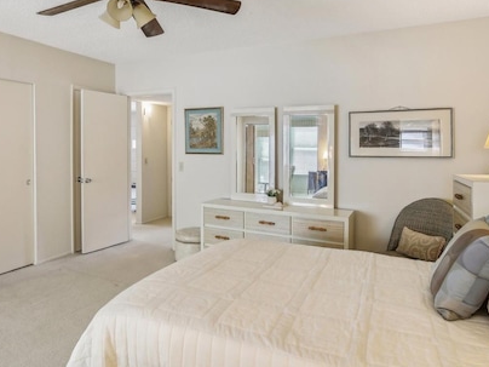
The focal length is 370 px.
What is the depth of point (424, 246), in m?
2.94
